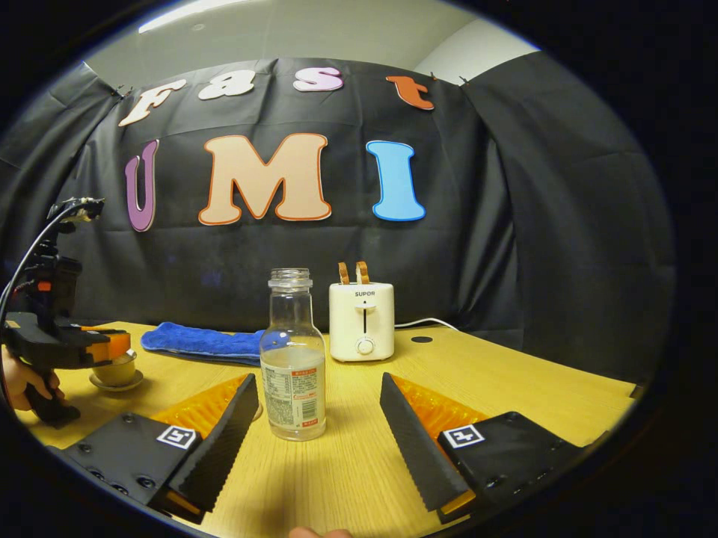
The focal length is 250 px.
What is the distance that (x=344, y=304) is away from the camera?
474 mm

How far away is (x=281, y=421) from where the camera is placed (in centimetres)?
19.4

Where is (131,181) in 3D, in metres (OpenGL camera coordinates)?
(-0.752, 0.357, -0.477)

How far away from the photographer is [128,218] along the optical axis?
0.50 metres

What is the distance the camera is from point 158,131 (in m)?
0.49

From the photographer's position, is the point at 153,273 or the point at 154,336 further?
the point at 153,273

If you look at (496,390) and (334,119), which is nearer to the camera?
(496,390)

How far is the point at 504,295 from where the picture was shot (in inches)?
31.04

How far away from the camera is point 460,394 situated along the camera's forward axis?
0.32 m

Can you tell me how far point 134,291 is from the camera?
51.5 cm

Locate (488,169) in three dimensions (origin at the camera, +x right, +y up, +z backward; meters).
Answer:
(0.544, 0.456, -0.798)

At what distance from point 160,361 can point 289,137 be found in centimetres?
80.8

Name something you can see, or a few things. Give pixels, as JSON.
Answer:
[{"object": "teacup", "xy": [115, 370]}, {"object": "water bottle", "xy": [292, 359]}]

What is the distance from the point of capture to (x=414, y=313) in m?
0.76

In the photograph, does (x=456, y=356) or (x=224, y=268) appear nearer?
(x=456, y=356)

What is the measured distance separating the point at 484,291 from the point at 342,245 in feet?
1.78

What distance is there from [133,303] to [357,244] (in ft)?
2.58

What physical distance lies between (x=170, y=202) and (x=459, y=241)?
38.30 inches
